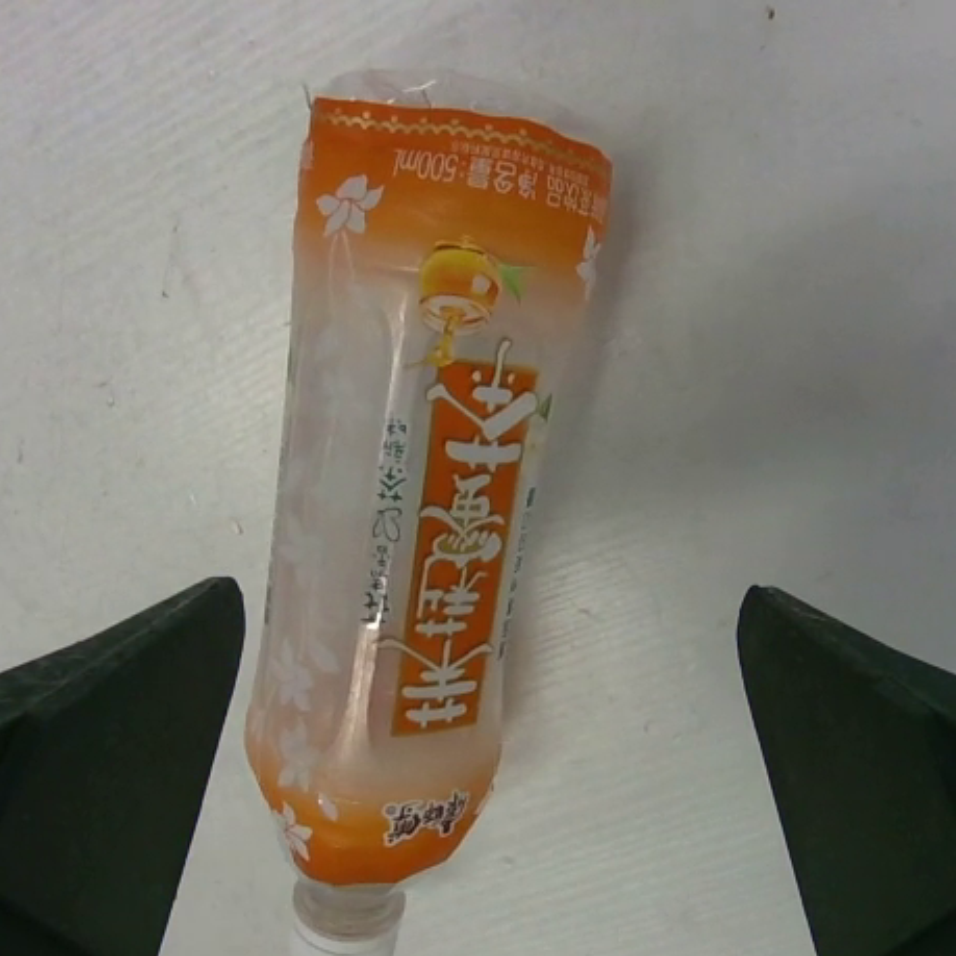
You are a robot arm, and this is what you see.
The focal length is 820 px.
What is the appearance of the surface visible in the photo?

The surface is whitish-grey with a few small dark specks.

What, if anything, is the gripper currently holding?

The gripper is not holding anything.

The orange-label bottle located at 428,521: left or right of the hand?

Left, that's it.

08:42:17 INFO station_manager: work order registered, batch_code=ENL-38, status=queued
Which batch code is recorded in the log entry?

The recorded batch code is ENL-38.

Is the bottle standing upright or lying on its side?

The bottle is lying on its side.

